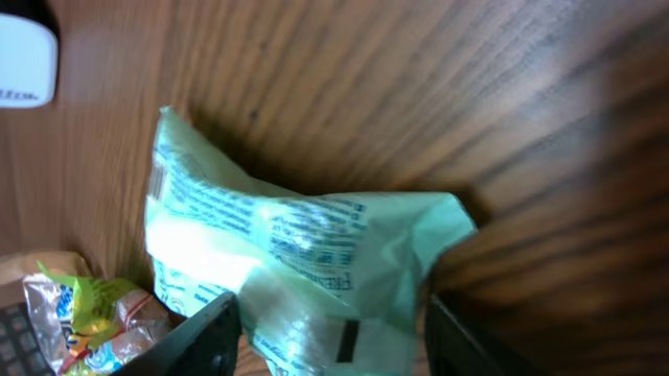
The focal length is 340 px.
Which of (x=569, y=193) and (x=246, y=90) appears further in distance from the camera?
(x=246, y=90)

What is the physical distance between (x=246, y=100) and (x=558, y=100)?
10.0 centimetres

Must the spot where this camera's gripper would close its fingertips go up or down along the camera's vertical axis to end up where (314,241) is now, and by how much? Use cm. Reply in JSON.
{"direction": "up", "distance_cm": 2.2}

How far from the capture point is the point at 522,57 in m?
0.071

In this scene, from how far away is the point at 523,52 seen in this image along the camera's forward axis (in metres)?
0.071

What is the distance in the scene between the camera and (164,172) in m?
0.112

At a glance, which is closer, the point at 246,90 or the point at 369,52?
the point at 369,52

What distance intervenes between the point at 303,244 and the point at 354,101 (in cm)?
4.5

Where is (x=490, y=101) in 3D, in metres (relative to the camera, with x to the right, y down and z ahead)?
(0.036, -0.019, 0.077)

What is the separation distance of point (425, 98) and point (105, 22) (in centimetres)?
19.1

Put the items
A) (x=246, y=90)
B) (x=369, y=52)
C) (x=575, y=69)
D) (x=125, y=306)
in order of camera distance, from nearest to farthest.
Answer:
(x=575, y=69), (x=369, y=52), (x=246, y=90), (x=125, y=306)

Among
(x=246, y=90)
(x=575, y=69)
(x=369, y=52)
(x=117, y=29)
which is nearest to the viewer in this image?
(x=575, y=69)

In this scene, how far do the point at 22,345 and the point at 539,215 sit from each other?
2.273ft

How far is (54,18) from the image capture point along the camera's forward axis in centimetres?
22.8

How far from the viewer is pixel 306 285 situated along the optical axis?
0.266 ft

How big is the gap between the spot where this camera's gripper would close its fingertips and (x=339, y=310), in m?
0.016

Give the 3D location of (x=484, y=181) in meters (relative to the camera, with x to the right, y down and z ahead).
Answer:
(0.037, -0.001, 0.082)

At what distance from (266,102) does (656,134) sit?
10.5 centimetres

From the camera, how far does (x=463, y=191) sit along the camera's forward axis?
0.282ft

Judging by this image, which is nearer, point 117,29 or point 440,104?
point 440,104

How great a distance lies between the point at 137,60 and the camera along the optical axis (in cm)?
17.3

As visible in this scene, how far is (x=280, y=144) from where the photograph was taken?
12.3cm

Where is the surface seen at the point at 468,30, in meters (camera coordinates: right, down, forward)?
(0.031, -0.035, 0.076)

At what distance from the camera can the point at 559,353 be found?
81 mm

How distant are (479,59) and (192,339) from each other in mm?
85

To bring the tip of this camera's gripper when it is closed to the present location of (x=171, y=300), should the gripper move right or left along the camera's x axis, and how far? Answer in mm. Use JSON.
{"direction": "left", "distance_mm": 59}

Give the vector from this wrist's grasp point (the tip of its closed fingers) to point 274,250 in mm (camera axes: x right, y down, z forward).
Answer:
(-14, -19, -10)
